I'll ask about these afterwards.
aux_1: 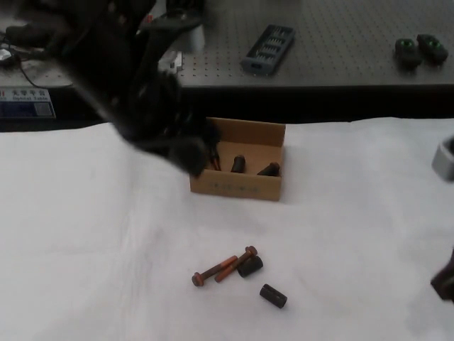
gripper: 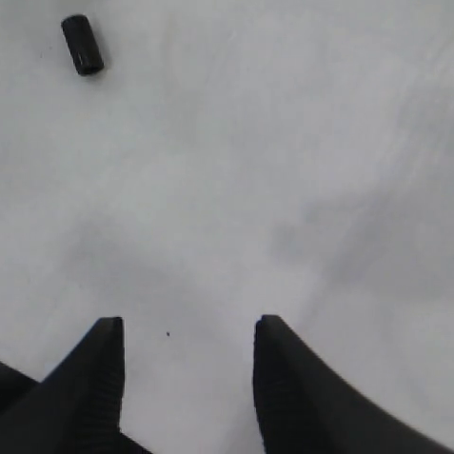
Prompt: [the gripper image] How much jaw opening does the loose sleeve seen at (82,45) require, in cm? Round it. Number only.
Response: 2

